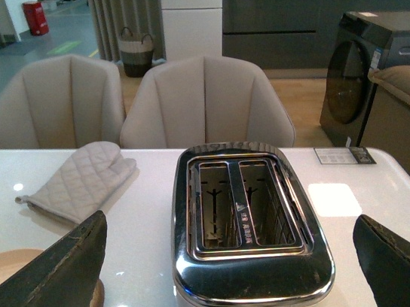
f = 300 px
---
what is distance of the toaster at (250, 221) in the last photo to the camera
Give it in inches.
12 inches
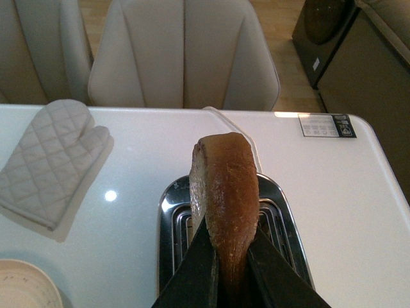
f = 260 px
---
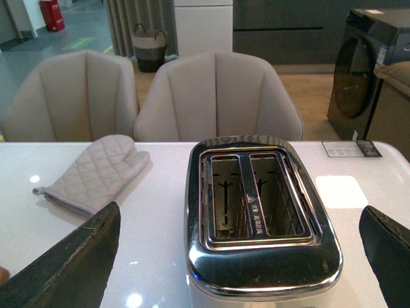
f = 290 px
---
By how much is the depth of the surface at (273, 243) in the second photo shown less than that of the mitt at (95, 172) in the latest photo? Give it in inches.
15 inches
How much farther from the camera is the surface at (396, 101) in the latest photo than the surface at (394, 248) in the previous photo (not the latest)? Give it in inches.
39 inches
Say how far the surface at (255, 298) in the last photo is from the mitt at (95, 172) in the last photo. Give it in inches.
20 inches
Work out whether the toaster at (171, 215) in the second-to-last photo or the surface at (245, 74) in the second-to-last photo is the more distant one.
the surface at (245, 74) in the second-to-last photo
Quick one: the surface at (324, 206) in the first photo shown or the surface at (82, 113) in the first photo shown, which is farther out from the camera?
the surface at (82, 113) in the first photo shown
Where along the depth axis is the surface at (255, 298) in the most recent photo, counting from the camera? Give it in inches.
10 inches
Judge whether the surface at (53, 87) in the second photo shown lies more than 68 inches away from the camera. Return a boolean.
false
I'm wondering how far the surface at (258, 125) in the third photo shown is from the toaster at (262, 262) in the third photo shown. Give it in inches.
28 inches
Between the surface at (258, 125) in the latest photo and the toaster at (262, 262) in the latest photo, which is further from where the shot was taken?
the surface at (258, 125) in the latest photo
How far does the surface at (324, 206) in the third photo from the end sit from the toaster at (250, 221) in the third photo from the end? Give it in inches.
14 inches
